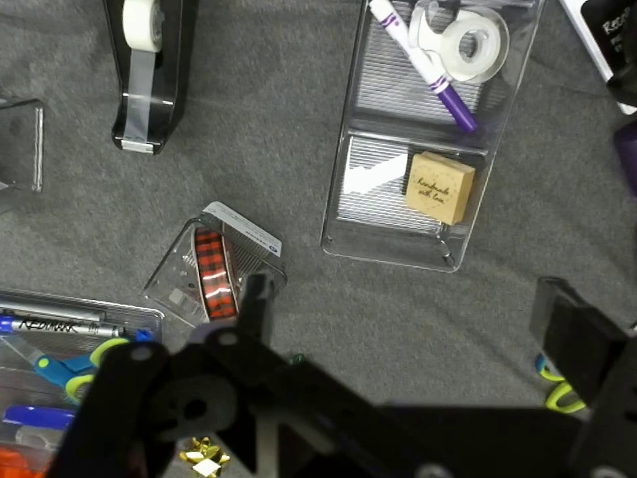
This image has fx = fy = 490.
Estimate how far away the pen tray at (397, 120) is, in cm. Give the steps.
True size ≈ 14.1 cm
Opposite edges: (344, 110), (500, 138)
Apparent size = √((500 - 344)² + (138 - 110)²) = 158 px
Depth = focal length · true size / apparent size = 490 · 14.1 / 158 = 43.7 cm
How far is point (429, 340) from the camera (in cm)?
54.5
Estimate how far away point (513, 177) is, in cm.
46.0
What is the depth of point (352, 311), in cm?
53.3
